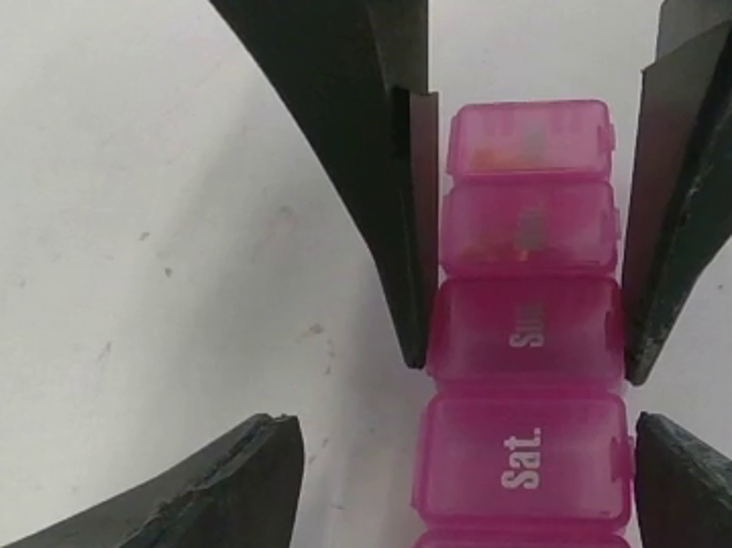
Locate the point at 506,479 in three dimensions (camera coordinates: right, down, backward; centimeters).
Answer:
(2.5, 3.7, -14.0)

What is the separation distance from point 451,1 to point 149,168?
4.46 inches

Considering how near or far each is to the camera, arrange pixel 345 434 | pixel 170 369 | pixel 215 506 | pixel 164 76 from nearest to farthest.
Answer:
1. pixel 215 506
2. pixel 345 434
3. pixel 170 369
4. pixel 164 76

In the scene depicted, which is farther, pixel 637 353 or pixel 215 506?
pixel 637 353

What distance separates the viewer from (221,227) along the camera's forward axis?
228 mm

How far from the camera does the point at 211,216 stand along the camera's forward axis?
0.231 metres

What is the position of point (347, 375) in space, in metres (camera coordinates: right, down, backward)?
(-0.004, 0.024, -0.190)

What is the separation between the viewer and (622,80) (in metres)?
0.235

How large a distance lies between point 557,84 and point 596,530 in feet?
0.485

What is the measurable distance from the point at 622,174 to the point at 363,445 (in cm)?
10.2

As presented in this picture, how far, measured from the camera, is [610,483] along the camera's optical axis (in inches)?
5.31

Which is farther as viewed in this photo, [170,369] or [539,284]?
[170,369]

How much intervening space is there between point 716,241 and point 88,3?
0.260 metres

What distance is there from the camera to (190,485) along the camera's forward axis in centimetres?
10.7

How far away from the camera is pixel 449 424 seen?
15.0cm

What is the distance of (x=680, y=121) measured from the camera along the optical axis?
12.1 centimetres

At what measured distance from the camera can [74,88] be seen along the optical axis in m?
0.280

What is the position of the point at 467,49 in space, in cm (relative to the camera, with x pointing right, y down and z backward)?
(3.3, -7.0, -25.6)

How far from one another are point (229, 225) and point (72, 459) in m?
0.074

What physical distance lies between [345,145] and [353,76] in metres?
0.015

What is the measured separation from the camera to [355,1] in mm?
95

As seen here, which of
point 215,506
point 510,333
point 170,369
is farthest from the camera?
point 170,369
